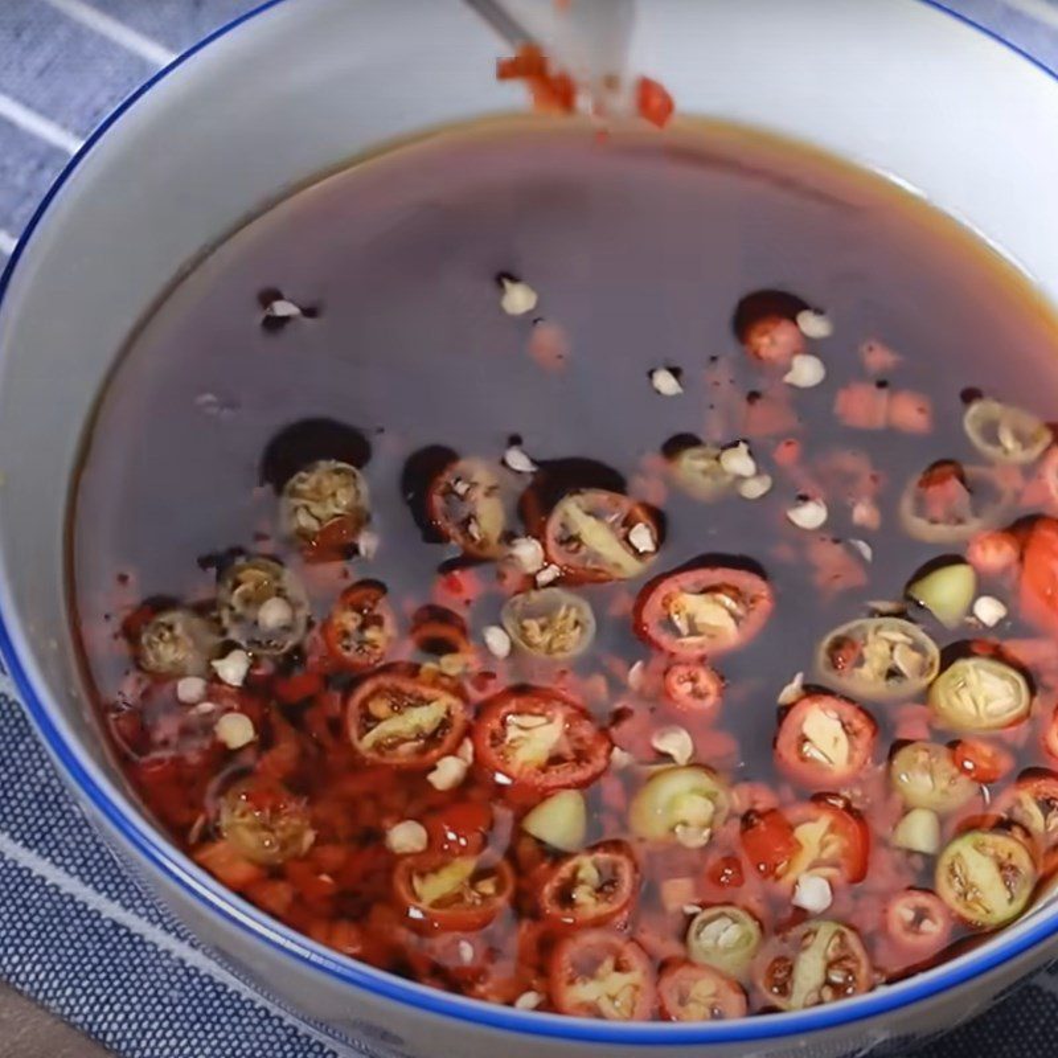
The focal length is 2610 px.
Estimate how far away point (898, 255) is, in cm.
31.1
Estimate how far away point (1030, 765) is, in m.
0.27
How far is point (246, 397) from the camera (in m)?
0.29
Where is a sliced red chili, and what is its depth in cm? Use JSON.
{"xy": [702, 611], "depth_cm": 27.8}
